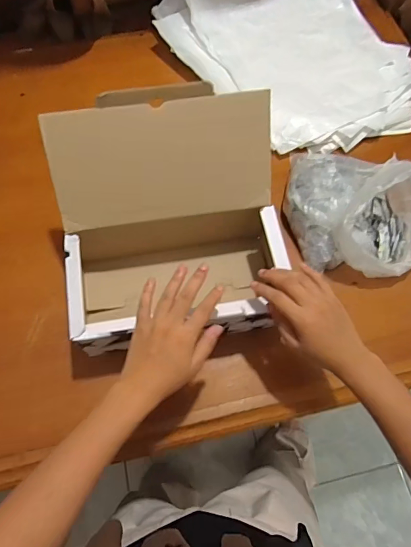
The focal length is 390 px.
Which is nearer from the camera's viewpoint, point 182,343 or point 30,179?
point 182,343

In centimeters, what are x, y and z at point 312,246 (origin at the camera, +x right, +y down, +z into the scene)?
(15.9, -4.0, 60.2)

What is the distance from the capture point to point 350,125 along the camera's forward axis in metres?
0.694

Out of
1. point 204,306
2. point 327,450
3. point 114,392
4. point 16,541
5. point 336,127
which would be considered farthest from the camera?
point 327,450

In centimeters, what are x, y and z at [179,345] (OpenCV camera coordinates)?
(-2.8, 7.6, 41.0)

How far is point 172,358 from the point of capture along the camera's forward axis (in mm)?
407

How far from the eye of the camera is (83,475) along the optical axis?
0.349 metres

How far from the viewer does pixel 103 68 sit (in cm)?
75.5

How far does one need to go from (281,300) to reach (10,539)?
33.4 cm

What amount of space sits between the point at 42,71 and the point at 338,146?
57.4cm

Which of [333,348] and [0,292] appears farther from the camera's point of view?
[0,292]

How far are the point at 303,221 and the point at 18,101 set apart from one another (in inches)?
22.15

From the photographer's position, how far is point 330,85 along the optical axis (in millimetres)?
733

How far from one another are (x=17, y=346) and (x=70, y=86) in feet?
1.643

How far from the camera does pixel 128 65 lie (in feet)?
2.489

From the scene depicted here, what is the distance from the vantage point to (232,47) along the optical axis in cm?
75.1

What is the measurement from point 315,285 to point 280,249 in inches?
3.16

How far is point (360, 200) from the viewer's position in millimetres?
548

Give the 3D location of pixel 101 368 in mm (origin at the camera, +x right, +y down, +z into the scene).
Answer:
(-149, 136, 551)

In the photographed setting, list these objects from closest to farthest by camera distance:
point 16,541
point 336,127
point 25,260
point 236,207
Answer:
point 16,541 → point 236,207 → point 25,260 → point 336,127

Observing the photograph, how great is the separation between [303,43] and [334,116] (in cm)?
18.9

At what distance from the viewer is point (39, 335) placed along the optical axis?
0.560m

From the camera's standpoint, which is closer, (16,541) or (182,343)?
(16,541)
